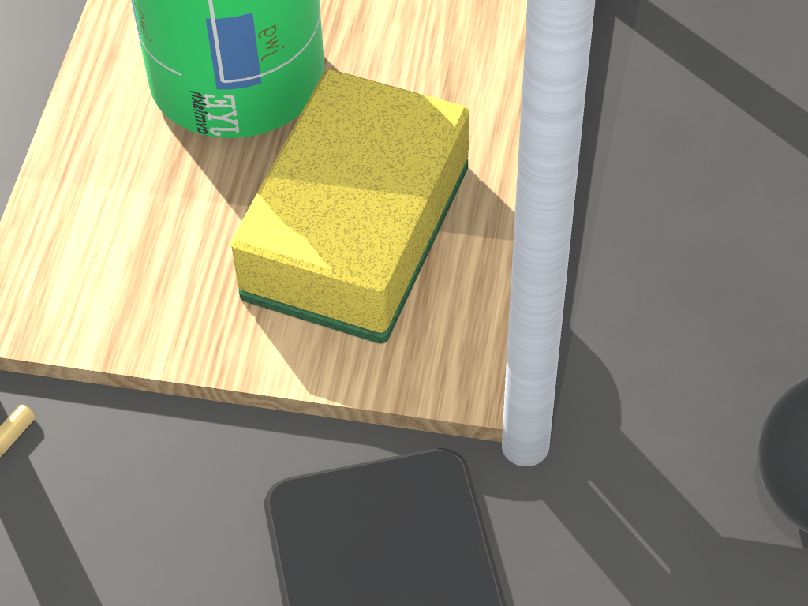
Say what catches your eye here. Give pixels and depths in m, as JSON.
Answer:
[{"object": "sponge", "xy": [352, 205], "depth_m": 0.607}]

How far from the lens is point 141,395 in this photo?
615 mm

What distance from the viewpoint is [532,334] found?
1.737 feet

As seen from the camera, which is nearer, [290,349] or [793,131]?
[290,349]

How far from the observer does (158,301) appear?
0.628 meters

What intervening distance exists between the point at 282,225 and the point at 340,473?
3.52 inches

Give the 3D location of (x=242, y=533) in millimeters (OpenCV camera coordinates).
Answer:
(-55, 78, 583)

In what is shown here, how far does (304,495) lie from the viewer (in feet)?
1.908

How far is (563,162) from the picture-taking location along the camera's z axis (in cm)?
46.2

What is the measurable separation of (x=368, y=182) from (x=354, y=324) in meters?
0.051

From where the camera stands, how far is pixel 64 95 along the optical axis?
2.253 feet

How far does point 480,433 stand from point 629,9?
0.716 feet

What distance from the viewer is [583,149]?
67.7 centimetres

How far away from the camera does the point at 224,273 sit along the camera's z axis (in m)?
0.635

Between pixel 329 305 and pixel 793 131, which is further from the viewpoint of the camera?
pixel 793 131

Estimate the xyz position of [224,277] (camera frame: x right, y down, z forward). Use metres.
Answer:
(-0.066, -0.009, 0.634)

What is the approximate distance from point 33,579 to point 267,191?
157mm
